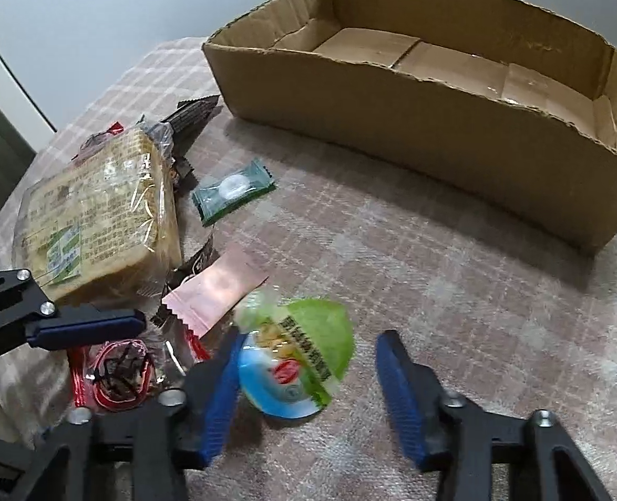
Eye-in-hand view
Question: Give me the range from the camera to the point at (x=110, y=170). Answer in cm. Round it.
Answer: I'd estimate 14 cm.

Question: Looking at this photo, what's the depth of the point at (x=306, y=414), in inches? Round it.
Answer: Close to 4 in.

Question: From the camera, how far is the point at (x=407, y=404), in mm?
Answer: 79 mm or so.

